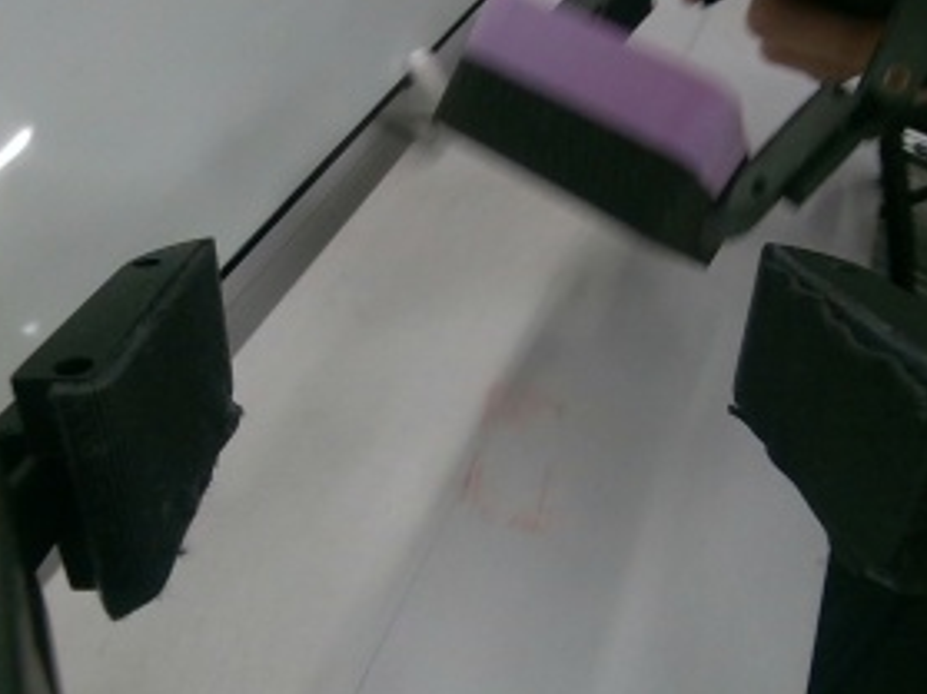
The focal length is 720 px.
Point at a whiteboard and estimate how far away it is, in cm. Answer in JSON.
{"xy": [24, 117], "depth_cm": 16.4}
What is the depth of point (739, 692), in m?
0.194
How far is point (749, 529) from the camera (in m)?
0.222
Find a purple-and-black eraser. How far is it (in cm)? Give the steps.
Position in the image: (599, 114)
Edge pixels: (467, 45), (726, 181)
Size in the image = sqrt((726 - 467)**2 + (181 - 45)**2) = 293 px
Actual size ~ 6.0 cm
Depth = focal length * actual size / size in the image = 720 * 6.0 / 293 = 14.7 cm
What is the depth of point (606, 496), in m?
0.220
